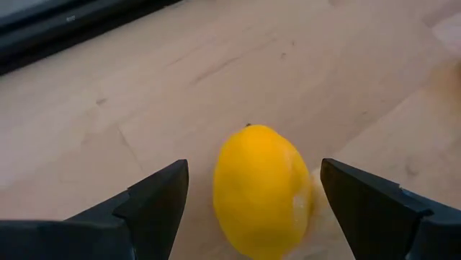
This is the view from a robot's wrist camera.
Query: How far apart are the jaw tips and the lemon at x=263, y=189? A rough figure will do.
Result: 1 centimeter
